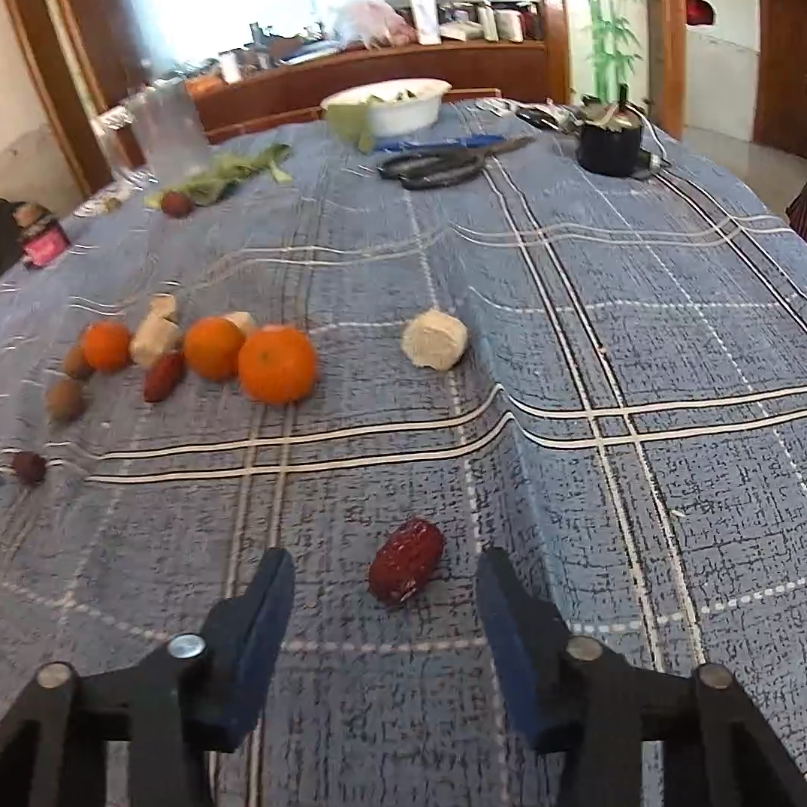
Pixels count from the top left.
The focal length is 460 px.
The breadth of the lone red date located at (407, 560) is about 18 mm.
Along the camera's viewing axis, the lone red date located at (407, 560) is 133 mm out.
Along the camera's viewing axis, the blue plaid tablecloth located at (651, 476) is 151 mm out.
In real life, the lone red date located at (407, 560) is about 29 mm long.
